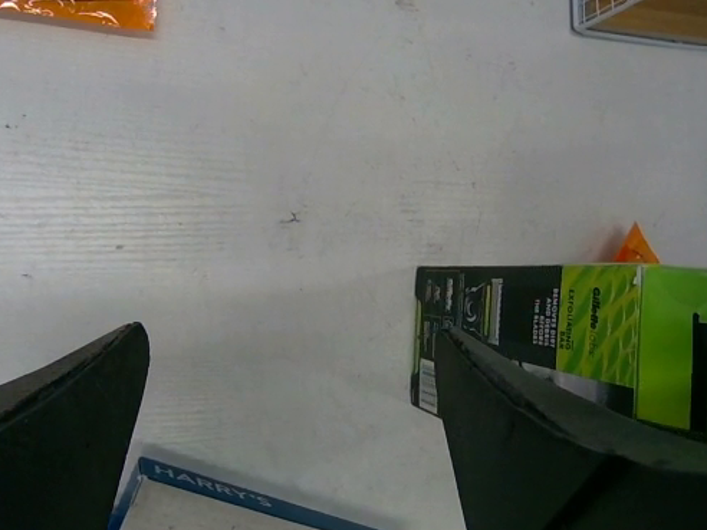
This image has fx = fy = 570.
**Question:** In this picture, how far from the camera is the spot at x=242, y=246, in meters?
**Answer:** ~0.348 meters

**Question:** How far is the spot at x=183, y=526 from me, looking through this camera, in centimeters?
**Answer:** ~29.9 centimeters

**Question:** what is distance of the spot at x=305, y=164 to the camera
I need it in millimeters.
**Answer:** ~365 millimeters

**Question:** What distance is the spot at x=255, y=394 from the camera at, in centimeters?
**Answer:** ~35.1 centimeters

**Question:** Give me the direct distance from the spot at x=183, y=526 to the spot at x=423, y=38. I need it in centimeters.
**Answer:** ~34.6 centimeters

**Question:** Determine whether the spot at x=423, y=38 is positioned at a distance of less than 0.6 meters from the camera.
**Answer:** yes

